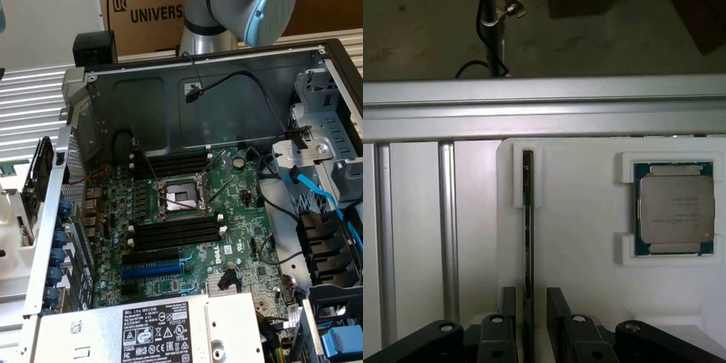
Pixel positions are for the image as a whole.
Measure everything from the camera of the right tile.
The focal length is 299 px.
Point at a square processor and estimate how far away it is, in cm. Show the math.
Pixel: (675, 210)
Edge pixels: (674, 162), (675, 253)
Span in the image = sqrt((675 - 674)^2 + (253 - 162)^2) = 91 px
Real span: about 5.1 cm
Distance = focal length * real span / span in the image = 299 * 5.1 / 91 = 16.8 cm
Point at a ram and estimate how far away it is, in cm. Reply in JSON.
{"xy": [528, 219], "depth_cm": 16.1}
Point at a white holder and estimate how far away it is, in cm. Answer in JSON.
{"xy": [594, 303], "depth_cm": 17.6}
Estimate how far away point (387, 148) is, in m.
0.185
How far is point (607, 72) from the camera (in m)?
1.047
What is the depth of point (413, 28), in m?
1.041
